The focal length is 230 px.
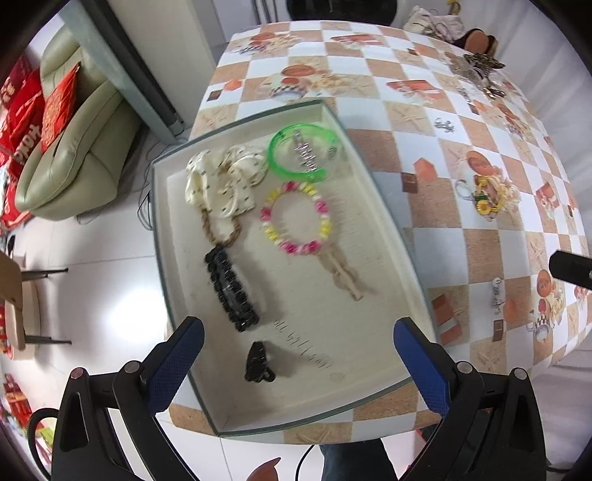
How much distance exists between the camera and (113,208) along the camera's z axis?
89.3 centimetres

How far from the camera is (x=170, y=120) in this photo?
828 millimetres

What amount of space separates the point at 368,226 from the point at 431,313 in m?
0.10

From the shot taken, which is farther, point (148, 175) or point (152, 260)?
point (148, 175)

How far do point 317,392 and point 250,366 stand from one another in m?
0.07

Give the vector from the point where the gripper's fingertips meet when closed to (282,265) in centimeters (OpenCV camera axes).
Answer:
(-1.4, -2.3, 7.6)

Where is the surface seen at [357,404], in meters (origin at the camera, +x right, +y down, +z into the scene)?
(0.047, 0.122, 0.150)

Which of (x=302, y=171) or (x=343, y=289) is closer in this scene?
(x=343, y=289)

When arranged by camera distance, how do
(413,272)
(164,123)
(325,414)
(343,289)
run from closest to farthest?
1. (325,414)
2. (413,272)
3. (343,289)
4. (164,123)

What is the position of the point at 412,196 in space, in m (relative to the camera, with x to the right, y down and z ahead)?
(0.124, -0.061, 0.221)

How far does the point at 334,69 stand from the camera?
0.27 meters

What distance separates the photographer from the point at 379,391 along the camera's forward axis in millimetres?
153

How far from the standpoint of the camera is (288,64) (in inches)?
11.04

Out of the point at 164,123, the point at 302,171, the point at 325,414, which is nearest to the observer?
the point at 325,414

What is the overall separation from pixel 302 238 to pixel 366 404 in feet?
0.56

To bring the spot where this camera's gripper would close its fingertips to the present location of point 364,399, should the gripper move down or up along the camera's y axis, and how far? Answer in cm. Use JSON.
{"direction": "down", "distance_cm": 8.4}

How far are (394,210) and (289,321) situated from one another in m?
0.15

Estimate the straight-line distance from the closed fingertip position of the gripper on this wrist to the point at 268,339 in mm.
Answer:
80

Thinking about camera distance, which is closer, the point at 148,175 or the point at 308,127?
the point at 308,127

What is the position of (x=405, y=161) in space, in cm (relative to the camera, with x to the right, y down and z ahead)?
(12.5, -10.7, 23.0)

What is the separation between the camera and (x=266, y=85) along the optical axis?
0.887 feet

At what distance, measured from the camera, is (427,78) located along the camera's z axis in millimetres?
264

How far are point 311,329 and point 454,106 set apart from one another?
396 millimetres

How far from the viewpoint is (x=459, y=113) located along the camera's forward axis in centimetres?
24.6

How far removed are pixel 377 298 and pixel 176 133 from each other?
118.1 centimetres

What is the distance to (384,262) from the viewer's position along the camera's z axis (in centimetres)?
20.4

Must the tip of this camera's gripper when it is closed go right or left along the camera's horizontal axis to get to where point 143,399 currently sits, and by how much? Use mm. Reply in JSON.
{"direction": "left", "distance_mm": 50}
